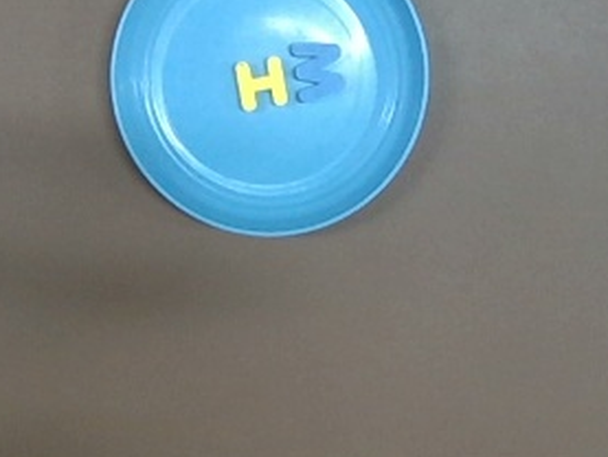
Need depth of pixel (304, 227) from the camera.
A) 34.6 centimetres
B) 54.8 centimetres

B

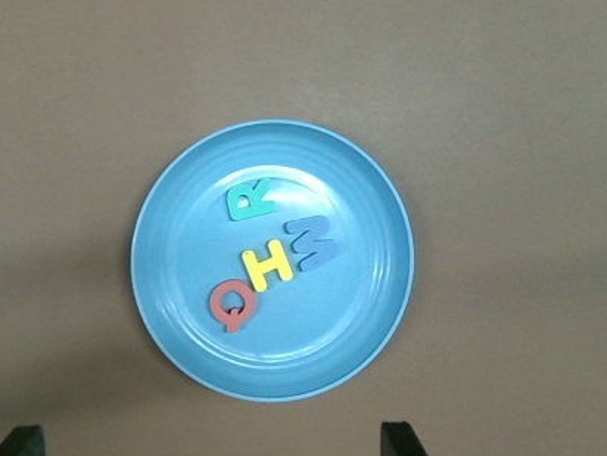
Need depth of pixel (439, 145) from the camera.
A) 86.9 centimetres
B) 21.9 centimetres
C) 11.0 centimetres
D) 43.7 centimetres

D

